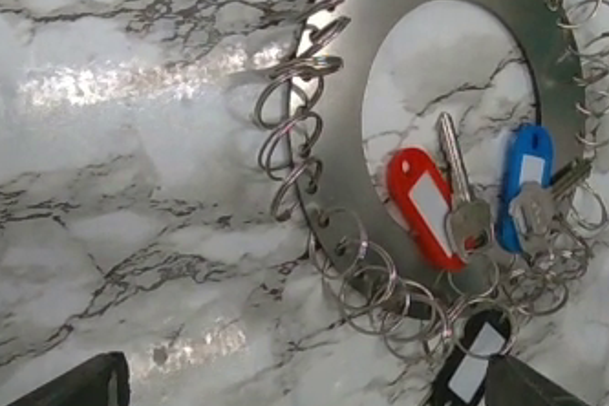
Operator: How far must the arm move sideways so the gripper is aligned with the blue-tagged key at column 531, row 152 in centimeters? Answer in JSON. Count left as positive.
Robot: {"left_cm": -8.1}
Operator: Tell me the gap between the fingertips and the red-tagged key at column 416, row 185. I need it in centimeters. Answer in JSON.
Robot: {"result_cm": 11.4}
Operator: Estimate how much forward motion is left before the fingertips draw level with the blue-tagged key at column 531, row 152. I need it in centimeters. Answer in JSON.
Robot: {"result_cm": 13.1}
